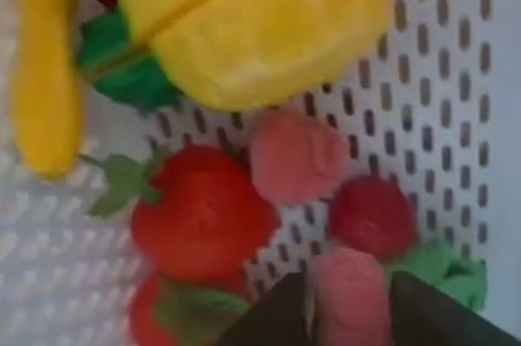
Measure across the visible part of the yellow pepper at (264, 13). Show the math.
True size ~ 5.6 cm
Endpoints: (125, 13), (389, 13)
Size in pixels = 389 - 125 = 264 px
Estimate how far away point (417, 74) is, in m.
0.146
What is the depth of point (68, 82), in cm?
12.0
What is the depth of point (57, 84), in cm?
11.9
